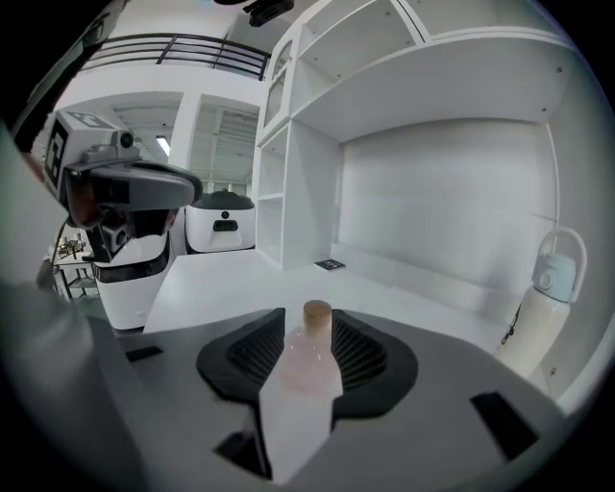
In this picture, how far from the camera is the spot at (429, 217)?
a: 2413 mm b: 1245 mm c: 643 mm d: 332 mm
d
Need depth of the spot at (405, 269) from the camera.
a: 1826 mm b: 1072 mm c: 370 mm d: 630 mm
c
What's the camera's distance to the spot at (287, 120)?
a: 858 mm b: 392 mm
b
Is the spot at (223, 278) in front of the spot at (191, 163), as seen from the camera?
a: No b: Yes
b
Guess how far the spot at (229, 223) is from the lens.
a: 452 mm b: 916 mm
b
